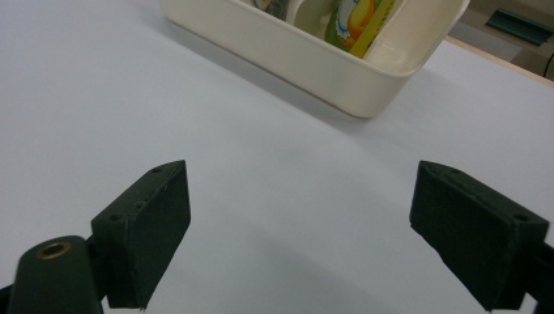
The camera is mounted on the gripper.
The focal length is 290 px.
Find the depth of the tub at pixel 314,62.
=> 0.193 meters
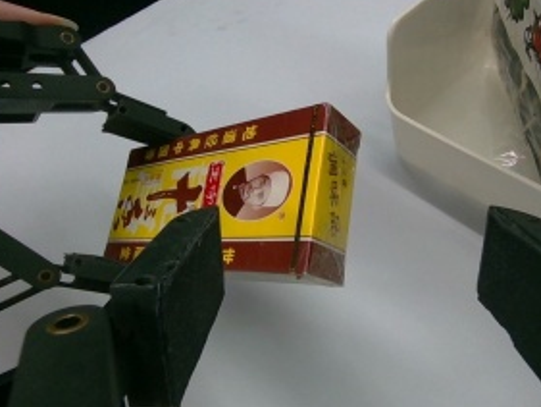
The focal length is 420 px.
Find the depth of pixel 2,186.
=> 0.370 meters
